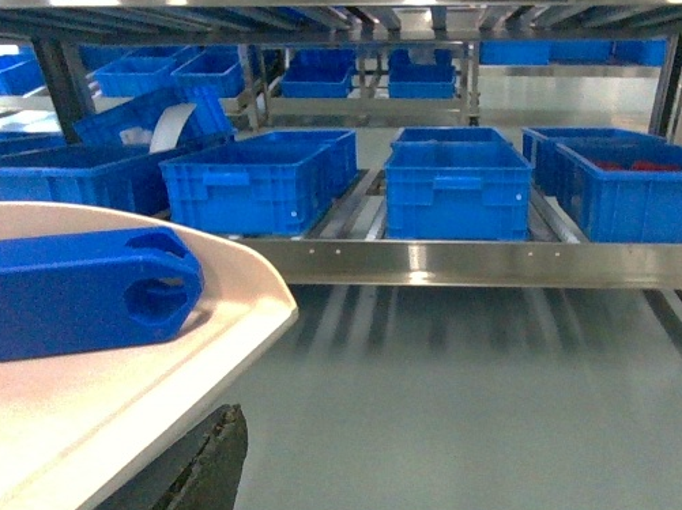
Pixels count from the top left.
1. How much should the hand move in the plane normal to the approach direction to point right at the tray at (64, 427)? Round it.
15cm to the left, 8cm down.
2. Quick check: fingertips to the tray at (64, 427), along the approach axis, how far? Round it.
About 8cm.
